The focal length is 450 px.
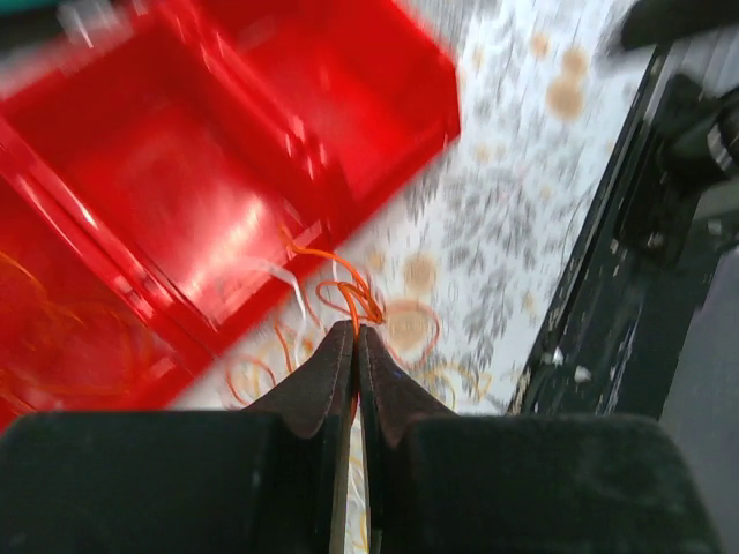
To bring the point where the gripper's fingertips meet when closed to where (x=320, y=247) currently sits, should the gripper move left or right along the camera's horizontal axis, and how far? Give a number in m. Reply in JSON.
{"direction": "left", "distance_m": 0.025}

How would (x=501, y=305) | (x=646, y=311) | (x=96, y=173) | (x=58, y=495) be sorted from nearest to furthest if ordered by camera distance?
(x=58, y=495), (x=96, y=173), (x=501, y=305), (x=646, y=311)

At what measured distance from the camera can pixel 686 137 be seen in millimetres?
394

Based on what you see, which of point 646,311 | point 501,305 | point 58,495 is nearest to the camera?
point 58,495

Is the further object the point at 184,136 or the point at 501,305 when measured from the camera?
the point at 501,305

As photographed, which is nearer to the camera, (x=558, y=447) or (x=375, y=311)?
(x=558, y=447)

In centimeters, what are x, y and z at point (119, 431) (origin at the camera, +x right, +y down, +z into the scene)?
(-1.8, 1.1, 3.3)

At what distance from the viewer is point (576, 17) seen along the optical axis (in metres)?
0.427

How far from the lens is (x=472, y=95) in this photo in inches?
15.27

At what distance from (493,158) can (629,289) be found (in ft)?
0.566

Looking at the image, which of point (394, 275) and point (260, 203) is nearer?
point (260, 203)

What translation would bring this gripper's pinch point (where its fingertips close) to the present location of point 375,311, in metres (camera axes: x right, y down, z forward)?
(0.013, 0.004, 0.193)

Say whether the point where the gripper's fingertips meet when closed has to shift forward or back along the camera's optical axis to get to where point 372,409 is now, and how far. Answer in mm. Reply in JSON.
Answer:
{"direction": "back", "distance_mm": 68}

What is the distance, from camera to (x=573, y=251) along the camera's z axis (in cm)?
39.6

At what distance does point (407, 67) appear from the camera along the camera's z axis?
0.323m

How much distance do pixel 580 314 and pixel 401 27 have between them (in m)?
0.274

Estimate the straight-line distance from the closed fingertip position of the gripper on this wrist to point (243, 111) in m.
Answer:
0.180

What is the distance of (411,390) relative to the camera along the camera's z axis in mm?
90

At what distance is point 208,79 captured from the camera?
269mm

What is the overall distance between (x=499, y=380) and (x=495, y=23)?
12.36 inches

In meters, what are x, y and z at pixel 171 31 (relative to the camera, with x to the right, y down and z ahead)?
(-0.109, -0.144, 0.258)

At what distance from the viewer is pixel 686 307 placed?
41.8cm

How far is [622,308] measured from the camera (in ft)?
1.318

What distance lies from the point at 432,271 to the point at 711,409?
0.984ft

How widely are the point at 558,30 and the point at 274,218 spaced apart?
32.5 cm

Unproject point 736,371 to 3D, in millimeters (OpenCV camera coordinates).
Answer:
(356, 85, 424)

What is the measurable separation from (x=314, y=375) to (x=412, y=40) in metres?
0.276
